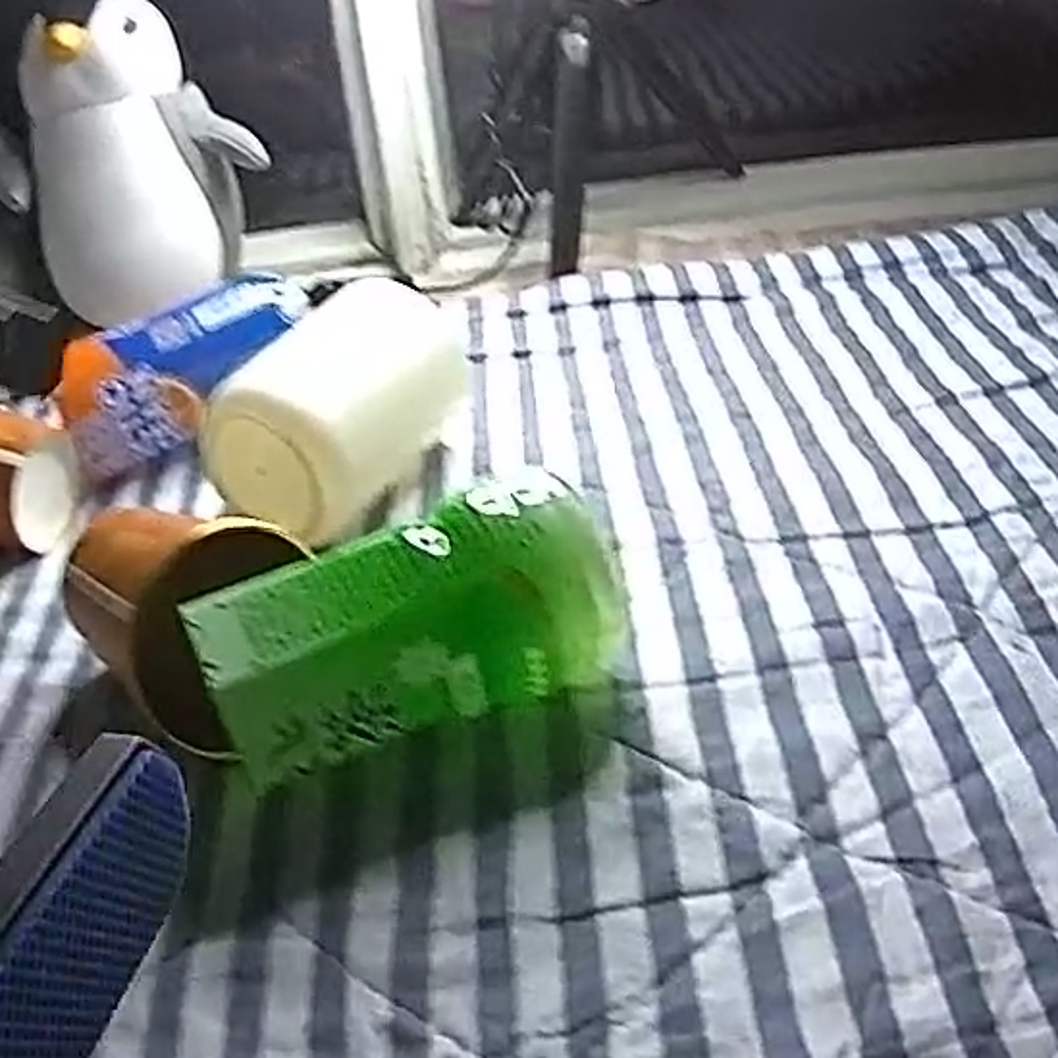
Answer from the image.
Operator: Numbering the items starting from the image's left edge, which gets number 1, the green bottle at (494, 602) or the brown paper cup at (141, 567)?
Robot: the brown paper cup
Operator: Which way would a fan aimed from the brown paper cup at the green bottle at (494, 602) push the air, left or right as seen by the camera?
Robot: right
